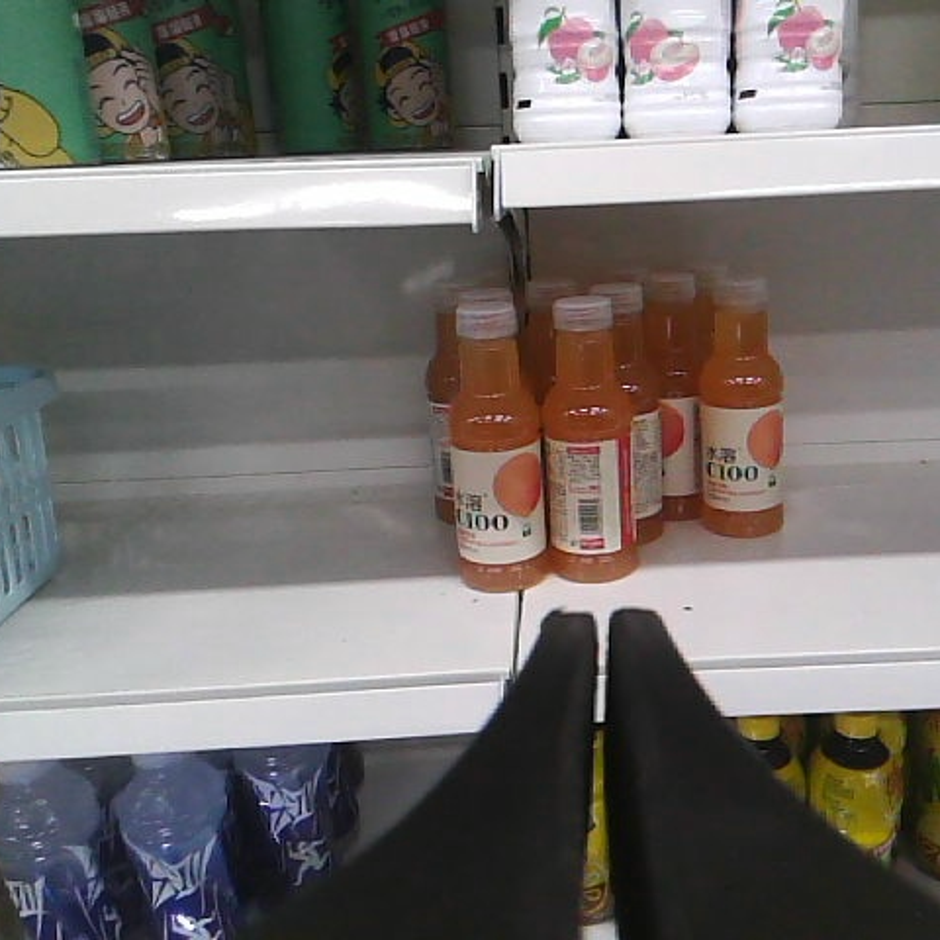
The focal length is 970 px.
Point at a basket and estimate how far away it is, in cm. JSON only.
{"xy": [14, 508], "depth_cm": 65.9}
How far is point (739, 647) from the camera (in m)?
0.592
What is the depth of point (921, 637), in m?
0.595
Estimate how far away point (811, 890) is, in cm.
6.3
